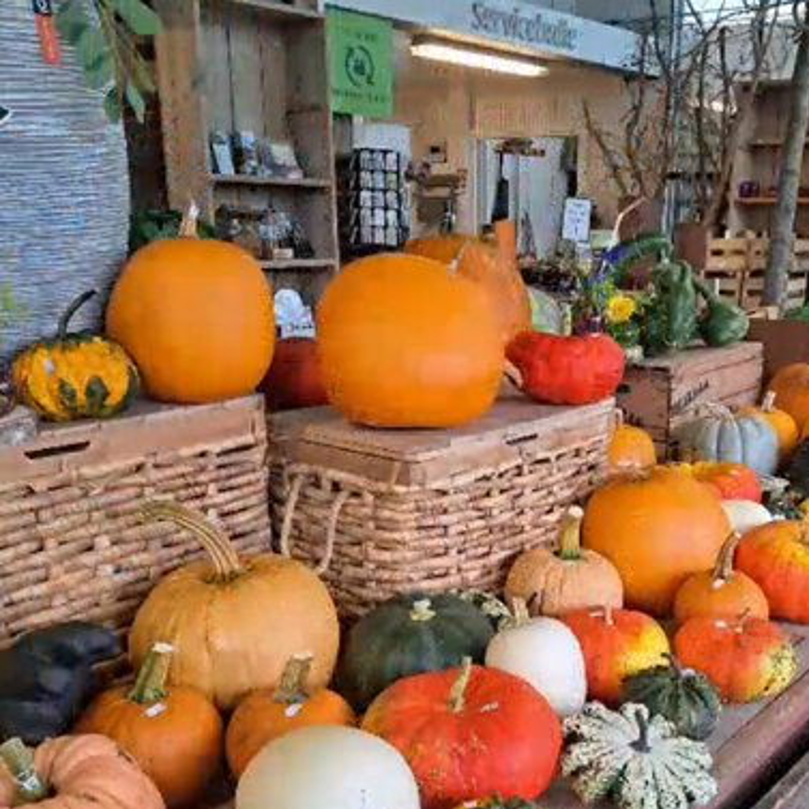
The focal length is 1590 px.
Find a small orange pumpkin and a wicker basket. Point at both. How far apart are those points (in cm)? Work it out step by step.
Small orange pumpkin: pixel (194, 318), depth ~ 184.2 cm
Wicker basket: pixel (430, 494), depth ~ 193.4 cm
Difference in the image plane ~ 33.6 cm
Depth difference = 193.4 - 184.2 = 9.2 cm
Straight-line distance = sqrt(difference in the image plane**2 + depth difference**2) = sqrt(33.6**2 + 9.2**2) = 34.8 cm
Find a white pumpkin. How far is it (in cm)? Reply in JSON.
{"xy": [329, 799], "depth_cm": 151.0}
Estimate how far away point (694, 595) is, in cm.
212.1
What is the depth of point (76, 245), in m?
1.807
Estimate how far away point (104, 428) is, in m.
1.768
